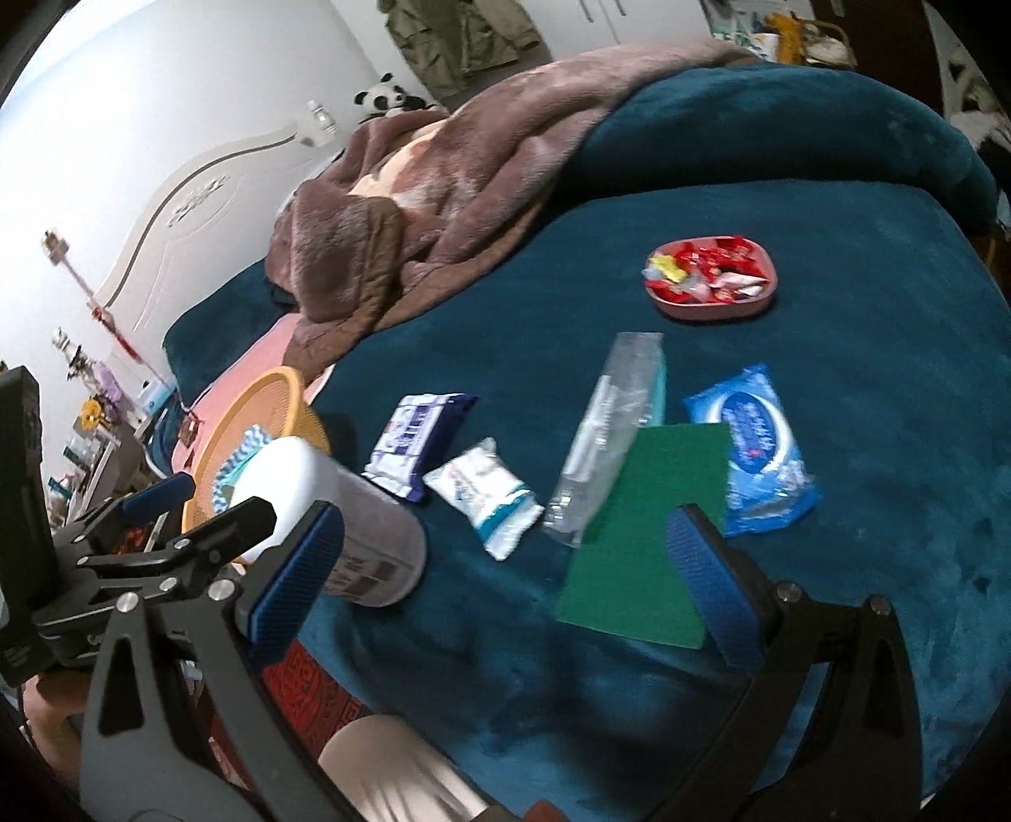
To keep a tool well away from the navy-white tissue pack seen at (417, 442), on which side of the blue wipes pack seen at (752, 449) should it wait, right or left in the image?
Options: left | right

right

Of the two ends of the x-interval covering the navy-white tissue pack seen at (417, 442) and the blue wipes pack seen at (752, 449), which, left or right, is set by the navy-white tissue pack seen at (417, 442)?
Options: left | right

left

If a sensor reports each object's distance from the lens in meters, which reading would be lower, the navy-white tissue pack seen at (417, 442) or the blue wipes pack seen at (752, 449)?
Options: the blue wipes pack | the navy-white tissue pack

the blue wipes pack

